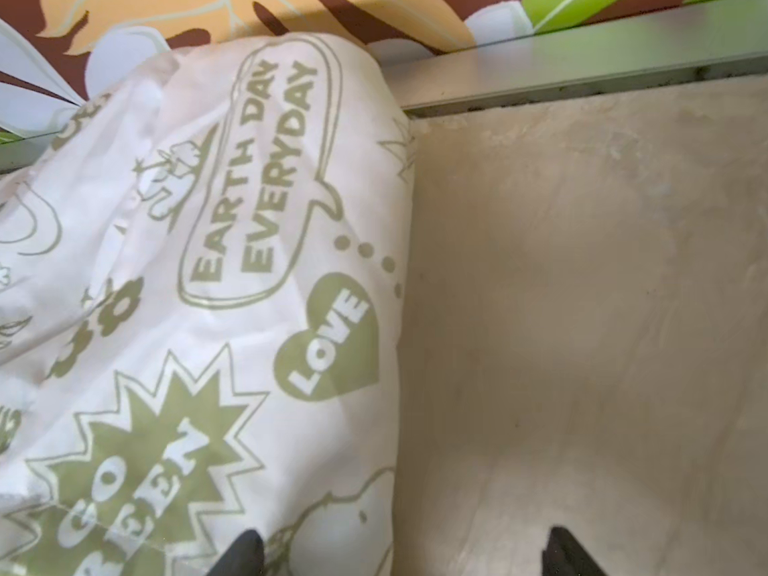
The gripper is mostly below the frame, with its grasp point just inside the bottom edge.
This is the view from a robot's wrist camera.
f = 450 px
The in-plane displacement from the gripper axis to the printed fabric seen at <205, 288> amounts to 5.0 centimeters to the left and 3.9 centimeters up.
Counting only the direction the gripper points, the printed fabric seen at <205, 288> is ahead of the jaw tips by 4.0 centimeters.
